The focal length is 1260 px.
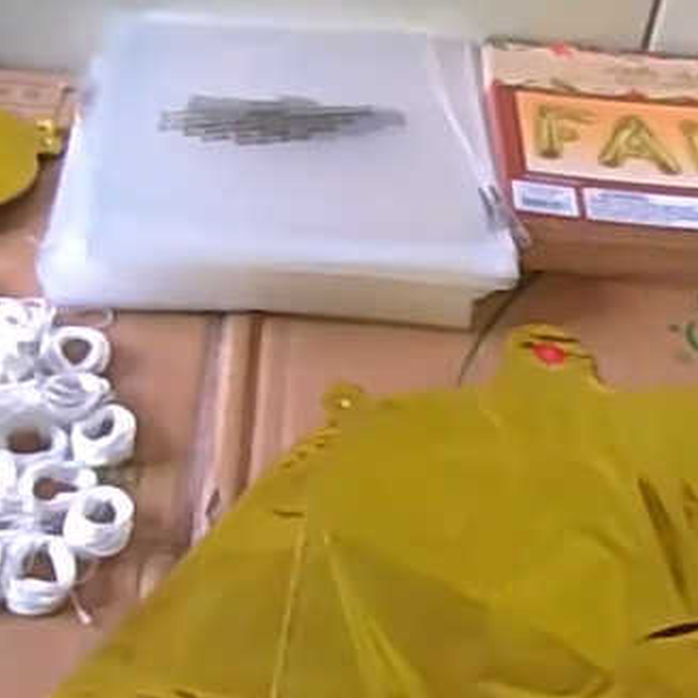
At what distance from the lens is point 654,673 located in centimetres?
49.6

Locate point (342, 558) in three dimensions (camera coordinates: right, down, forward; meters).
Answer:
(-0.003, 0.081, 0.512)

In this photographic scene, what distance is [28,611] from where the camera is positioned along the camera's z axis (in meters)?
0.490

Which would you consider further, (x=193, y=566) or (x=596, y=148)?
(x=596, y=148)

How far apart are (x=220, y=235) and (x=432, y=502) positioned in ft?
0.568

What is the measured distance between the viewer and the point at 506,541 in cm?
52.3

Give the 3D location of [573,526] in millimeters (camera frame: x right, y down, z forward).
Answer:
(90, 70, 532)

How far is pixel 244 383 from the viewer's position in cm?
58.6

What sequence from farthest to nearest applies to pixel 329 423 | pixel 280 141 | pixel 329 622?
pixel 280 141, pixel 329 423, pixel 329 622

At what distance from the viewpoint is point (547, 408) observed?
0.584 metres

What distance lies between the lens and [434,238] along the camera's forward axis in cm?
62.3

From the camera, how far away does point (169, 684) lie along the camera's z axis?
1.569 feet

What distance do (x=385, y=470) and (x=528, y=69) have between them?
296mm

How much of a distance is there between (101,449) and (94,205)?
0.134m

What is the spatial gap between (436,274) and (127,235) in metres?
0.151

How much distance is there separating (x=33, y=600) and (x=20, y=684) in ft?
0.104

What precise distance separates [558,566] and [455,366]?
120 mm

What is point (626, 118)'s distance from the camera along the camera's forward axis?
69.6cm

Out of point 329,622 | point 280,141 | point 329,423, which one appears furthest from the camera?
point 280,141

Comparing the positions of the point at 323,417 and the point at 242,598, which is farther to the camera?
the point at 323,417

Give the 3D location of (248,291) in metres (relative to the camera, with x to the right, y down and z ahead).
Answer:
(-0.049, -0.028, 0.614)

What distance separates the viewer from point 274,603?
50.2cm

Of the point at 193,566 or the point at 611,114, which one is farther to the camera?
the point at 611,114
